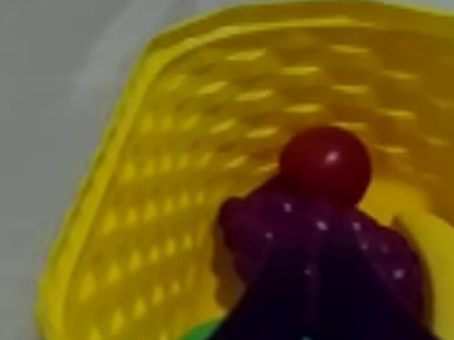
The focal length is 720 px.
For a 3.2 in opening, is the small red fruit located at (323, 161) narrow enough? Write 1 for yes and 0 for no.
1
What's the 3D distance the yellow basket located at (418, 76) to the small red fruit located at (323, 161)?
About 2.6 in.
